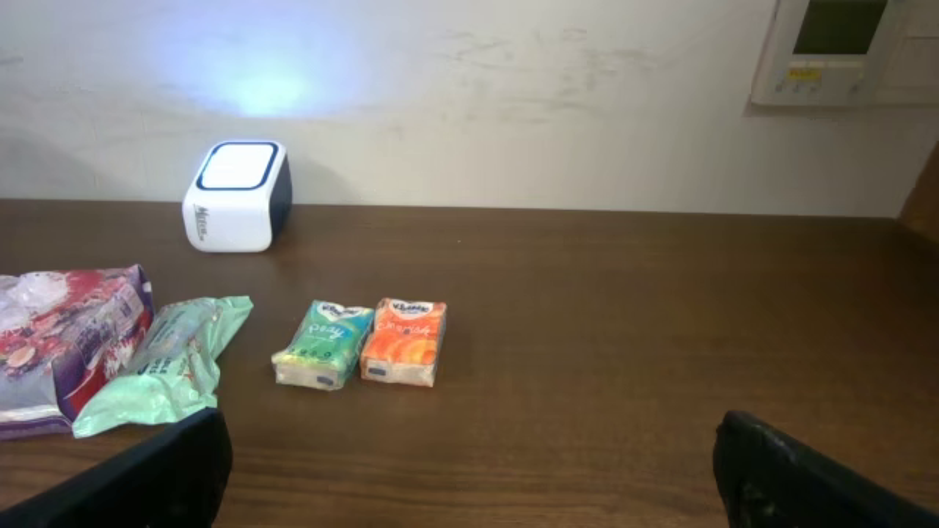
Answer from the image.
**How far in front of the end effector tip, along its axis, is the green packet at [317, 361], in millimetres? Return JSON.**
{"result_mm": 193}

**Which way is the green packet at [317, 361], left or right of the gripper jaws? Return JSON.**
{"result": "left"}

